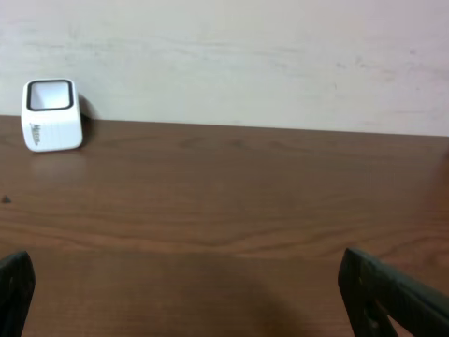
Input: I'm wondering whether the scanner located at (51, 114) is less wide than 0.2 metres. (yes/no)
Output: Yes
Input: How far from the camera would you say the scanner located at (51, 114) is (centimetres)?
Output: 46.3 centimetres
